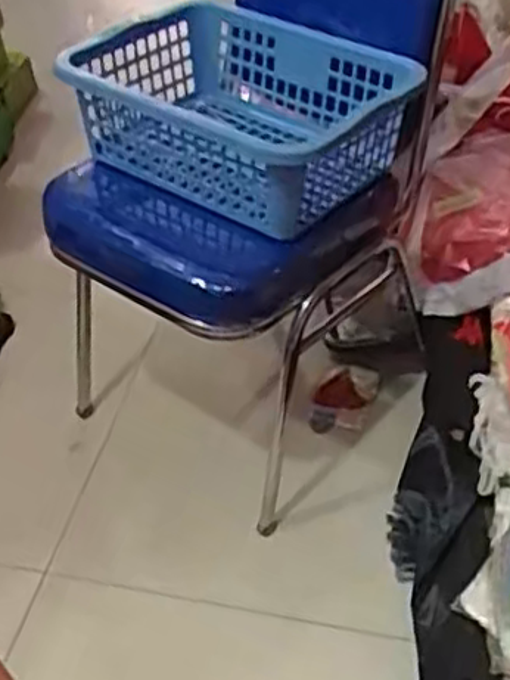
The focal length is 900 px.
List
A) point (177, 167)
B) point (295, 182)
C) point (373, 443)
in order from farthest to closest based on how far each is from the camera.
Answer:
point (373, 443) > point (177, 167) > point (295, 182)

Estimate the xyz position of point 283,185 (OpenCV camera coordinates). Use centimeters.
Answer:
(3.4, -18.1, 106.2)

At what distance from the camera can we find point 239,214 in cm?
114.3

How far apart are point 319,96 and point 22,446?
2.443 ft

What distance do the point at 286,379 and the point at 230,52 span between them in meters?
0.495

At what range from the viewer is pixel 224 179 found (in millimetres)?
1123

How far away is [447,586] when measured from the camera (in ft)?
3.639

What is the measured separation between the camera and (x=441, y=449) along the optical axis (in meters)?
1.216

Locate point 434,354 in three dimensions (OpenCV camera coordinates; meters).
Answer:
(0.294, 0.025, 1.465)

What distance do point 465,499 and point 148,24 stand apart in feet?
2.596

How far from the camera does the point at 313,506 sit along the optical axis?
1.362m

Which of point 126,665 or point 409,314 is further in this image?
point 409,314

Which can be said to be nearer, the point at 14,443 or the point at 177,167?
the point at 177,167

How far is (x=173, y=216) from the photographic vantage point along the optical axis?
1210 millimetres

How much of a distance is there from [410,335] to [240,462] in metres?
0.353

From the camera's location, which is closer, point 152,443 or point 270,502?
point 270,502

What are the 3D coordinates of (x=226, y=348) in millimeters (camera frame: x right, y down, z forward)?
(-47, 15, 1475)

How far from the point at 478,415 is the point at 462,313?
28.4cm

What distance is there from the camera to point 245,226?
1148 mm

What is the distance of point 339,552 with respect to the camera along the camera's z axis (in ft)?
4.283

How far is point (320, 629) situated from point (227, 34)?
864mm

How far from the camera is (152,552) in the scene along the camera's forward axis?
135.8 centimetres

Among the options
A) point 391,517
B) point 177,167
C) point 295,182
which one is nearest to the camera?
point 295,182
